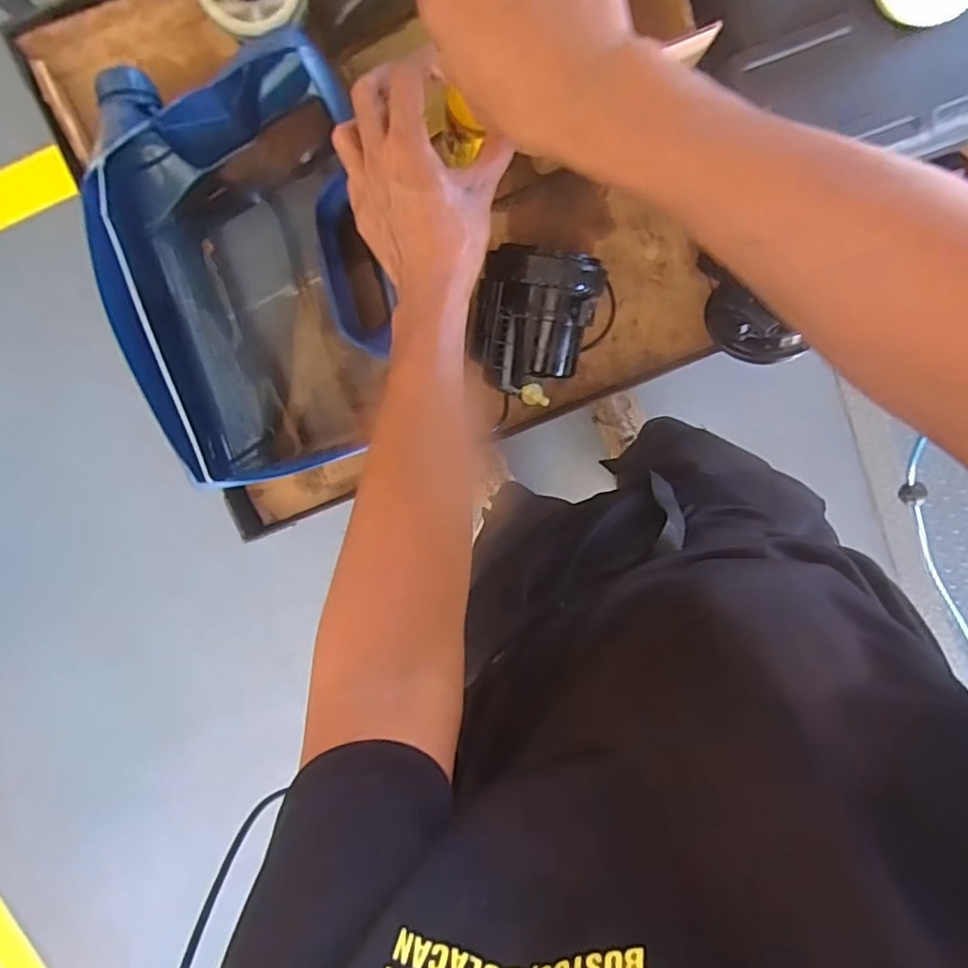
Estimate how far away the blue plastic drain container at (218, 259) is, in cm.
51.5
